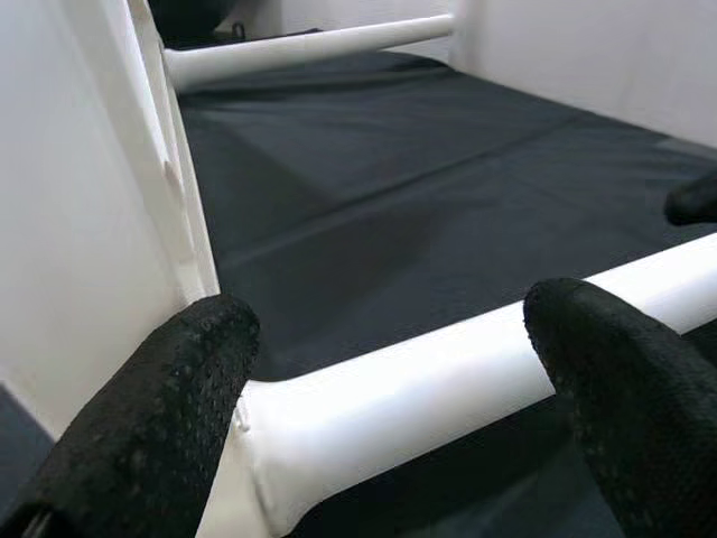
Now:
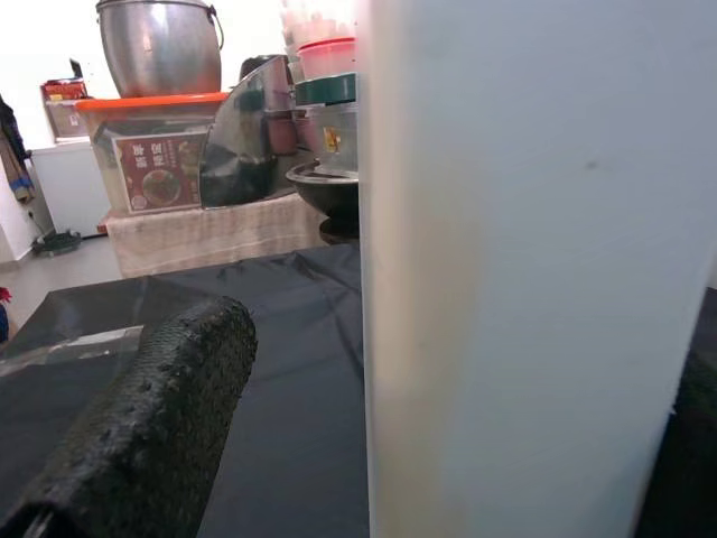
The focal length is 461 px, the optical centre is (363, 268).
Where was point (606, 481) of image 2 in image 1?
out of view
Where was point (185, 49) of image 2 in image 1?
out of view
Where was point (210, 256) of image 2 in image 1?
out of view
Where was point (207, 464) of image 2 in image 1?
on the gripper
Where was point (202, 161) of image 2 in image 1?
out of view
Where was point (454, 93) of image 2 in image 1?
out of view
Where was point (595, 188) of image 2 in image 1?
out of view
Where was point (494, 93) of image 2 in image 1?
out of view
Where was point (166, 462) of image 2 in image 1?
on the gripper
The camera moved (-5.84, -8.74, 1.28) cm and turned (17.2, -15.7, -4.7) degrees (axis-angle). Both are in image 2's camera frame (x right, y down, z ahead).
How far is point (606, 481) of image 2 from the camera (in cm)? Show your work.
Same point in image 1: out of view, so can't triangulate
Depth by eye ≈ 6.7 cm
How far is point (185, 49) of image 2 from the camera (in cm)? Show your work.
Same point in image 1: out of view, so can't triangulate
Depth by eye ≈ 102.9 cm
